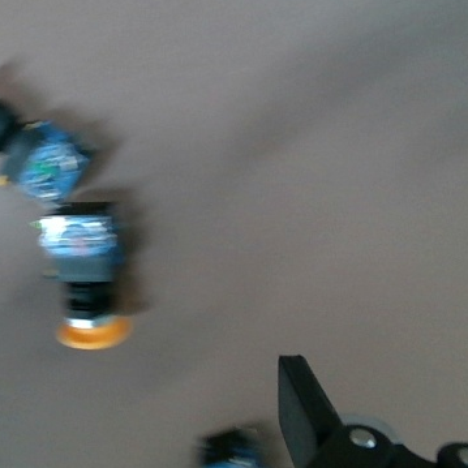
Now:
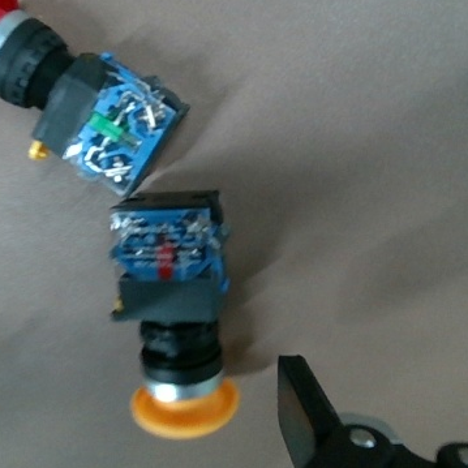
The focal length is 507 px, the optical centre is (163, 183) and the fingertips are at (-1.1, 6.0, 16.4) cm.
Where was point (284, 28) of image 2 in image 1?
[154, 105]
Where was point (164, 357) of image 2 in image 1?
[82, 304]
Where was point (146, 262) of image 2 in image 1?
[69, 247]
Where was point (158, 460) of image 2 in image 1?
[78, 361]
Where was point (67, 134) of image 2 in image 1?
[19, 172]
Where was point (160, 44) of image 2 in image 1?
[78, 112]
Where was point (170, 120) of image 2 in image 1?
[85, 164]
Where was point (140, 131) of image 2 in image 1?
[67, 170]
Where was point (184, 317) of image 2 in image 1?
[94, 279]
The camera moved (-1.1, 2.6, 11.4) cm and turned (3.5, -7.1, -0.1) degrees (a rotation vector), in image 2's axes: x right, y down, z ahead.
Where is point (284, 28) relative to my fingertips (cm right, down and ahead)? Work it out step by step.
Same point in image 1: (154, 105)
Lens distortion: small
With the camera's turn undone = (154, 105) rotated by (-3.5, 7.1, 0.1) degrees = (217, 136)
Shift in y = 136 - 28 = 108 px
Pixels from centre = 136 - 183 = -47 px
Depth = (focal length * move down - pixels from centre * move ahead) / shift = (507 * 2.6 - (-47) * 11.4) / 108 = (1318.2 - (-535.8)) / 108 = 1854 / 108 = 17.2 cm
Right of the camera = (x - centre x) * depth / focal length = (284 - 163) * 17.2 / 507 = 4.1 cm
Down from the camera = (y - centre y) * depth / focal length = (28 - 183) * 17.2 / 507 = -5.3 cm
Offset = (right, down, depth) - fingertips = (4.1, -5.3, 17.2) - (-1.1, 6.0, 16.4) = (5.2, -11.3, 0.8) cm
Between the fingers? no
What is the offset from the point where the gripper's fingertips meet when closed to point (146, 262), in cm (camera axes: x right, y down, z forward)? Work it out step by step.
Same point in image 1: (69, 247)
Lens distortion: small
With the camera's turn undone = (69, 247) rotated by (-3.5, 7.1, 0.1) degrees = (132, 277)
Shift in y = 277 - 262 = 15 px
Pixels from centre = 277 - 183 = 94 px
Depth = (focal length * move down - pixels from centre * move ahead) / shift = (507 * 2.6 - 94 * 11.4) / 15 = (1318.2 - 1071.6) / 15 = 246.6 / 15 = 16.4 cm
Right of the camera = (x - centre x) * depth / focal length = (146 - 163) * 16.4 / 507 = -0.5 cm
Down from the camera = (y - centre y) * depth / focal length = (262 - 183) * 16.4 / 507 = 2.6 cm
Offset = (right, down, depth) - fingertips = (-0.5, 2.6, 16.4) - (-1.1, 6.0, 16.4) = (0.6, -3.4, 0.0) cm
Between the fingers? no
